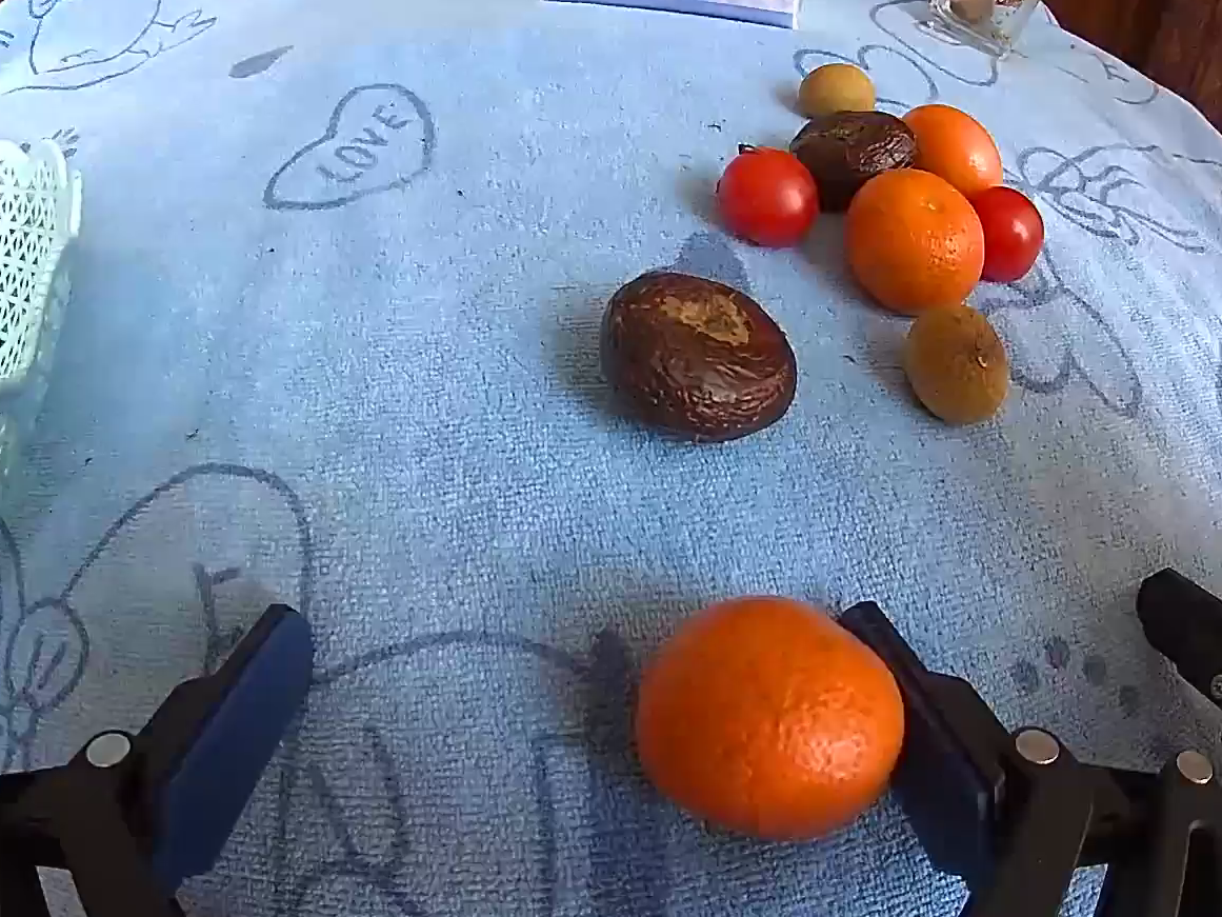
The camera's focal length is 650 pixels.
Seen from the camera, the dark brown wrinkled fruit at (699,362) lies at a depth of 11.7 centimetres.
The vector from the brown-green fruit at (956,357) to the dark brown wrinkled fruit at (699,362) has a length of 6.1 centimetres.
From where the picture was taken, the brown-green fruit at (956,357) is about 12.3 centimetres away.
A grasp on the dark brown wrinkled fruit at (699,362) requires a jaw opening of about 4.0 centimetres.
